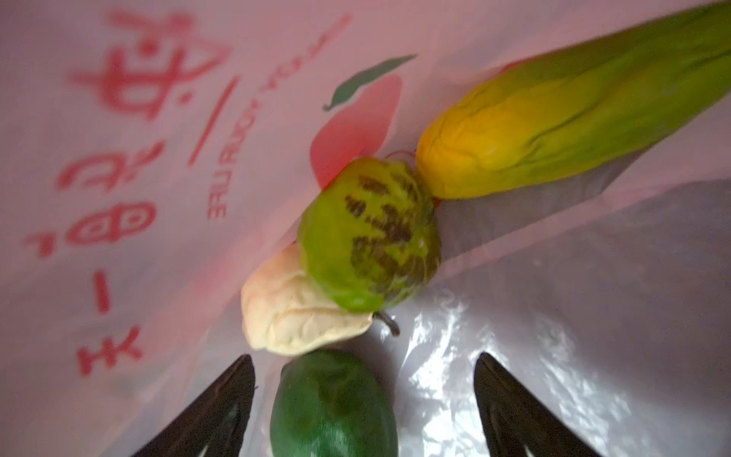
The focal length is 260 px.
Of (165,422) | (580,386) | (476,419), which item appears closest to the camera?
(580,386)

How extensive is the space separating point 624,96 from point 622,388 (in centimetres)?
11.4

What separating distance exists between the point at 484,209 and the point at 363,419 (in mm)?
123

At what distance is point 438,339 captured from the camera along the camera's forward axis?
15.4cm

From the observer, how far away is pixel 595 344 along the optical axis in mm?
118

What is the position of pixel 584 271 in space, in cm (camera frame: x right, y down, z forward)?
(10.6, 2.2, 12.1)

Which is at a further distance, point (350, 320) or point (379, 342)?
point (379, 342)

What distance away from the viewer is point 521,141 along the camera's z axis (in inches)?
4.01

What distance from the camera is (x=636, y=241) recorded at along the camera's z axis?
0.371ft

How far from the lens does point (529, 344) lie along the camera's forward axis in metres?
0.131

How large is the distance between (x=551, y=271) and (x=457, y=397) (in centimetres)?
8.4

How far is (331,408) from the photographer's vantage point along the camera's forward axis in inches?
5.21

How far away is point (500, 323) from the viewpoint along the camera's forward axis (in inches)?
5.43

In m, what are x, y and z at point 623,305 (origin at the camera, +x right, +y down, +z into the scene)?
(0.117, 0.035, 0.114)

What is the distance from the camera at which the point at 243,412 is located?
0.087 metres

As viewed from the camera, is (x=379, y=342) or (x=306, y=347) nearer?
(x=306, y=347)

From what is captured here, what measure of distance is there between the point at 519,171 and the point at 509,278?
0.188ft
